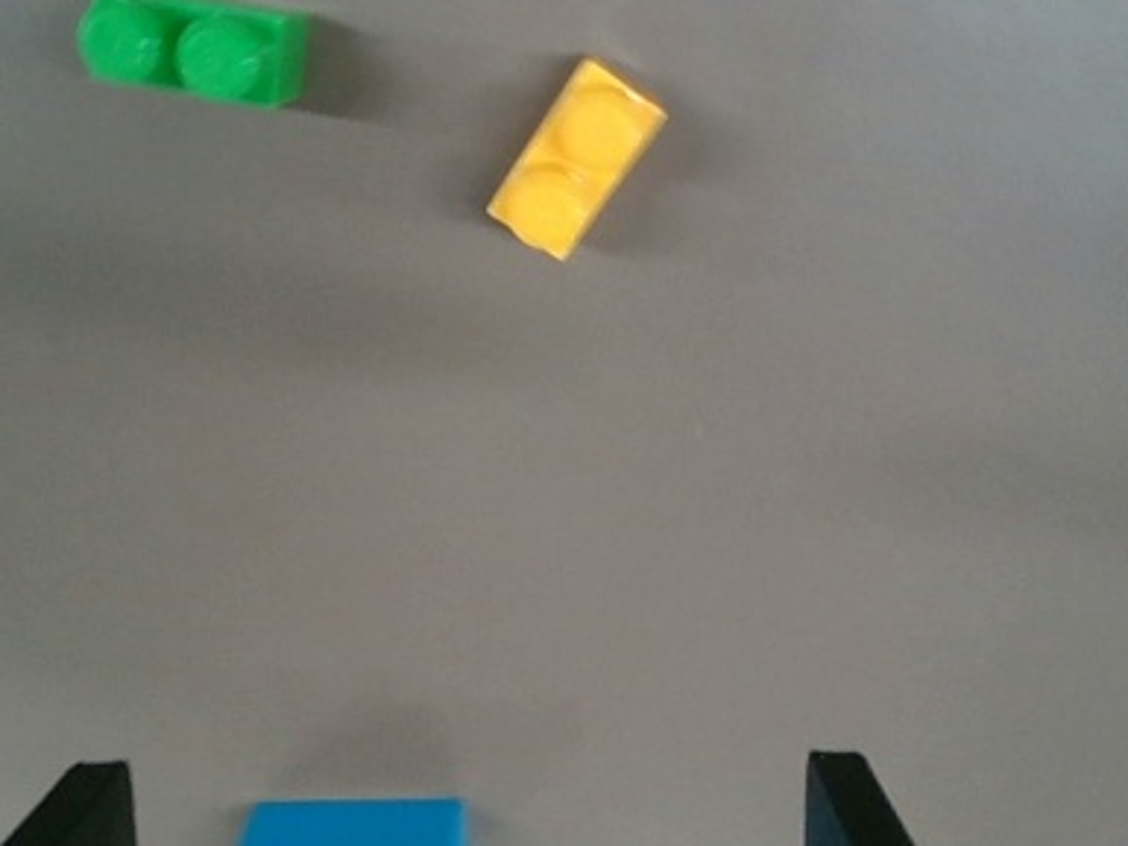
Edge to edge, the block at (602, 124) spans 3 cm.
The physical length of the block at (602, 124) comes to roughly 6 cm.
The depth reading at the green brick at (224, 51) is 36 cm.
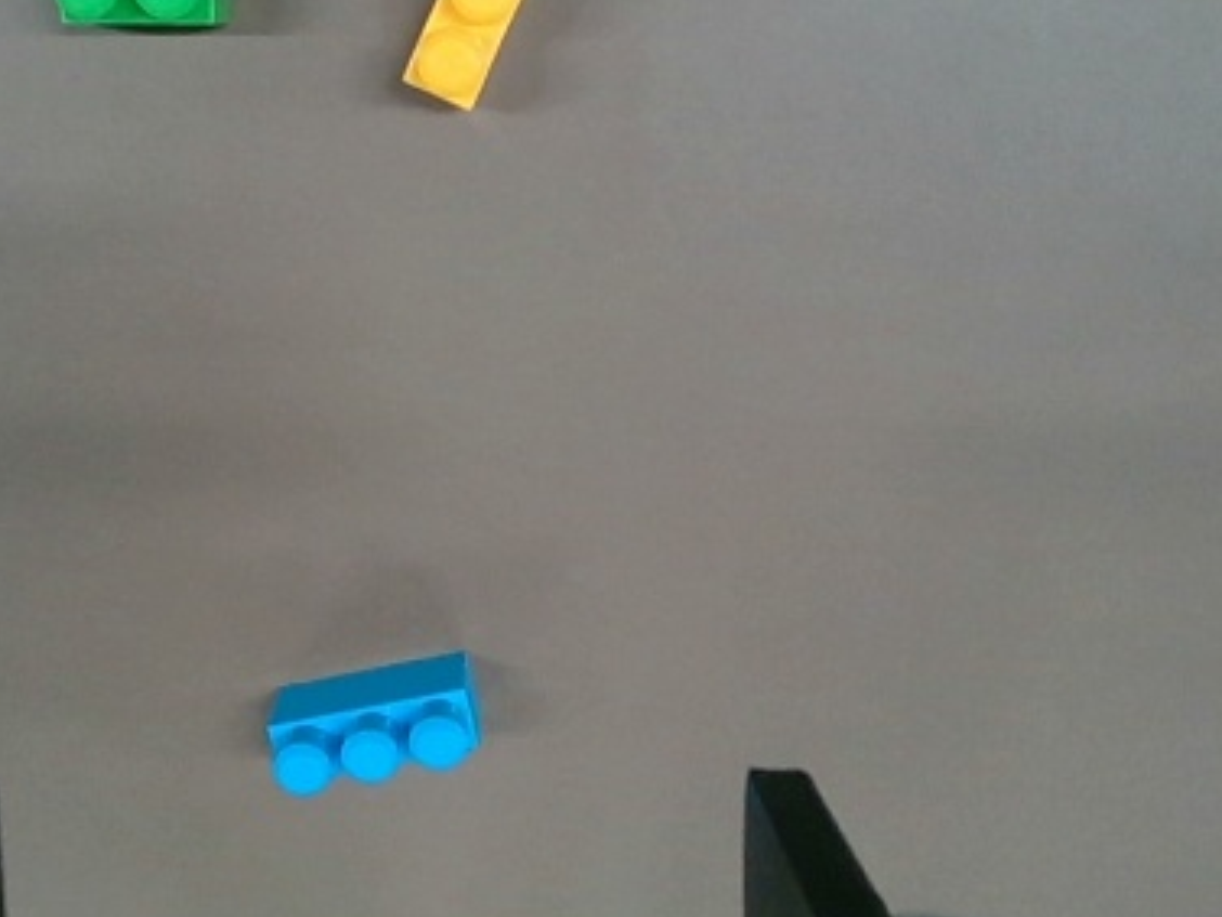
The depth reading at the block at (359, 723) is 58 cm.
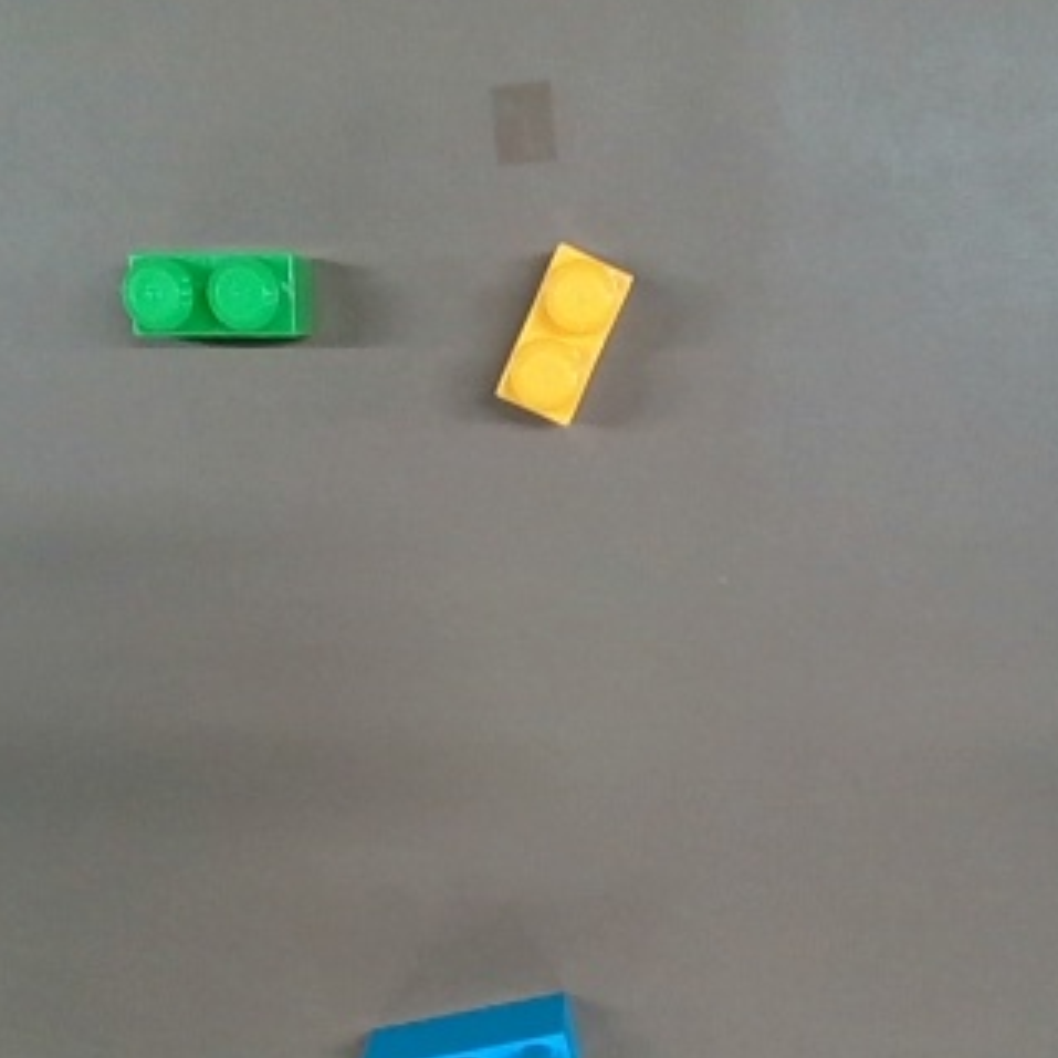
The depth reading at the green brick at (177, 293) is 47 cm.
